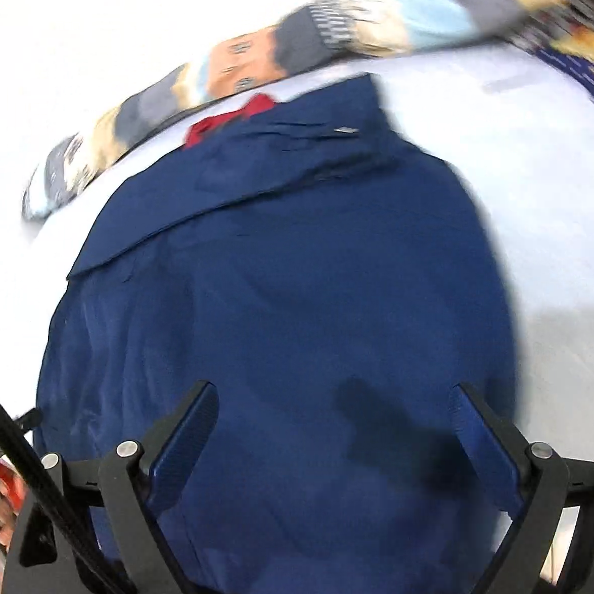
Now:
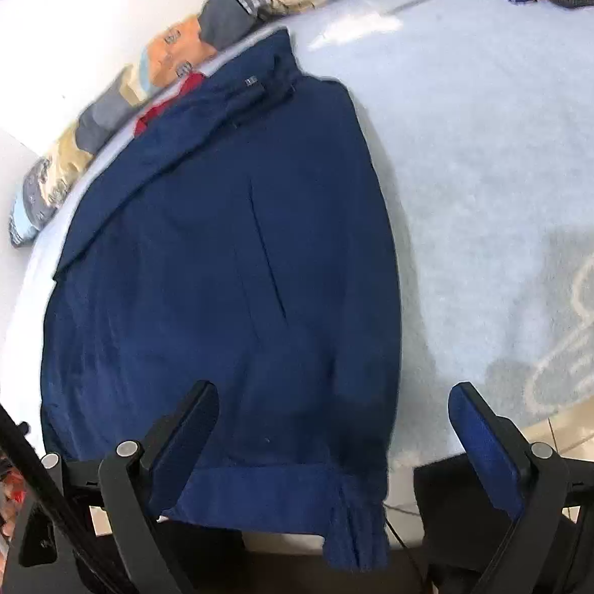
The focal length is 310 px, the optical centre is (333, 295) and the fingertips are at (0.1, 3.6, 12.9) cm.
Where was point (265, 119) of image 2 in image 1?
[367, 181]
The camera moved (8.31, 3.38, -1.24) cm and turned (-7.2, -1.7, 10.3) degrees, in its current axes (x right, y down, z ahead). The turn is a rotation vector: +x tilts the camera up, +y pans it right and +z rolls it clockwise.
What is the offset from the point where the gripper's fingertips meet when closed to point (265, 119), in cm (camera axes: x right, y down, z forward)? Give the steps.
Same point in image 1: (367, 181)
Lens distortion: too large to triangulate
Depth by eye ≈ 26.1 cm
Right of the camera ≈ -6.5 cm
Down from the camera ≈ -17.2 cm
From the fingertips = (right, down, depth) - fingertips = (-6.5, -17.2, 26.1) - (0.1, 3.6, 12.9) = (-6.6, -20.8, 13.2) cm
If I closed now, would that point be between the fingertips? no
